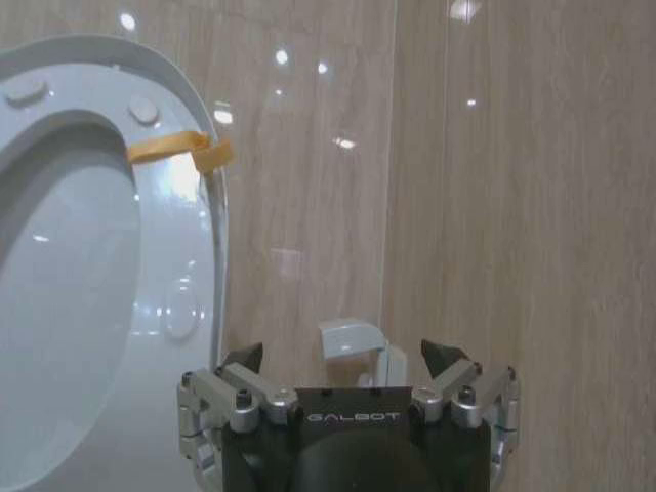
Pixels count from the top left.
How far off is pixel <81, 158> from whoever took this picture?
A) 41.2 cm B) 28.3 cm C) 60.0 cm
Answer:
A
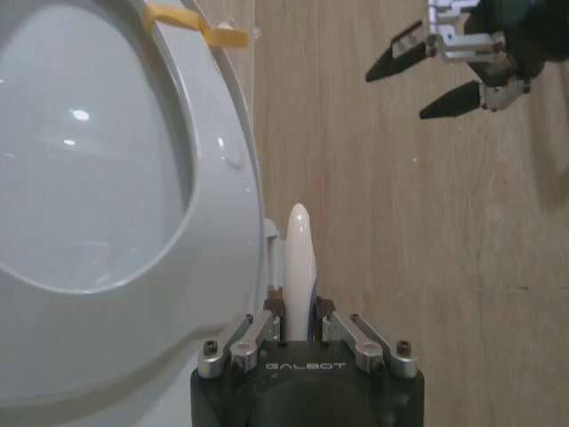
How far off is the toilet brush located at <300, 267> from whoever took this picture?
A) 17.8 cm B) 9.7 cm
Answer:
A
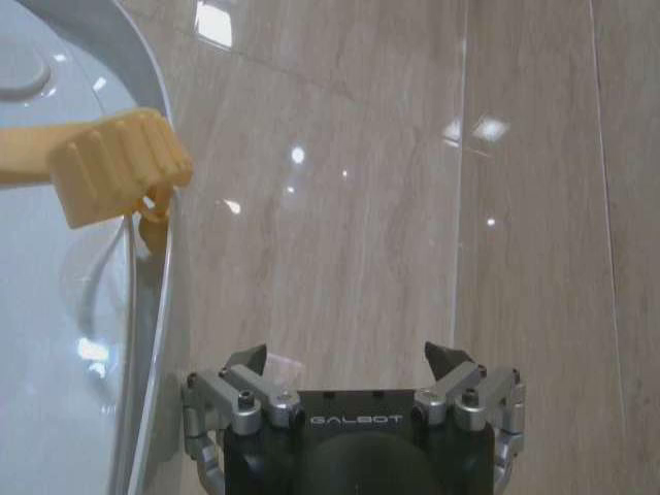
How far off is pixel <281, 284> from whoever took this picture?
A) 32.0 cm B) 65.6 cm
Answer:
B
